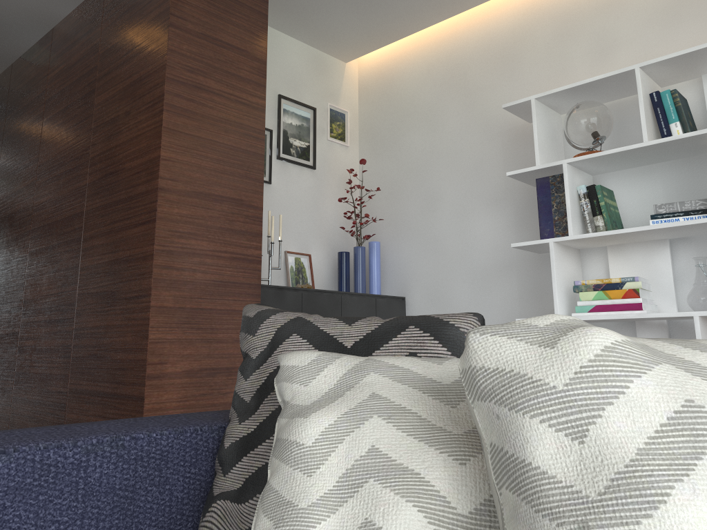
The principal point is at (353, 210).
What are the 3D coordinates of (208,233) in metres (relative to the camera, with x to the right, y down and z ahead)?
(-0.64, 0.10, 2.68)

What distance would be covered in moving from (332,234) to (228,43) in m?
1.42

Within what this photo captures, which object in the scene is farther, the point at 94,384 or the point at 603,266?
the point at 603,266

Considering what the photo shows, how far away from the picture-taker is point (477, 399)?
0.57 meters

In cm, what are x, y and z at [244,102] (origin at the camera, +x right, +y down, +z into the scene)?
(-53, -52, 295)

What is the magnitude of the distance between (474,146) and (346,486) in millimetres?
3088

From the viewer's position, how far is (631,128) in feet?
9.67

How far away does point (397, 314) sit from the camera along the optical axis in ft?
11.8

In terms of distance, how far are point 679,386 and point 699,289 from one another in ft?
7.24

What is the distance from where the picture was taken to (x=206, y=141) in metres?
2.75

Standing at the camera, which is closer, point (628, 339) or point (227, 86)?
point (628, 339)

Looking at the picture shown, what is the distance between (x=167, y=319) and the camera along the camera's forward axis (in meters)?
2.47

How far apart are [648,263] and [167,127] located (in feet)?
7.29

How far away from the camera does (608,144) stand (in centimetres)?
301

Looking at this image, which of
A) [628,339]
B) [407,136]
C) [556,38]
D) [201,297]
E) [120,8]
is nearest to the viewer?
[628,339]

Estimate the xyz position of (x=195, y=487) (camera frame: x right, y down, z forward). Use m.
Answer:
(-0.23, 0.41, 0.90)

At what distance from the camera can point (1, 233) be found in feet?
12.5

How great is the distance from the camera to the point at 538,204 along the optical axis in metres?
2.96

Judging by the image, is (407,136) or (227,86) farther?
(407,136)

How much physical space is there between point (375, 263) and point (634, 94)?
5.65ft

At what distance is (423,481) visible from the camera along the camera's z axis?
0.60m

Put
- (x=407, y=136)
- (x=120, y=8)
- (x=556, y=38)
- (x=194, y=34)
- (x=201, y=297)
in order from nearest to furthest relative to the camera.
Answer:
(x=201, y=297), (x=194, y=34), (x=120, y=8), (x=556, y=38), (x=407, y=136)

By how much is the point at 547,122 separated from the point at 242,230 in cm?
159
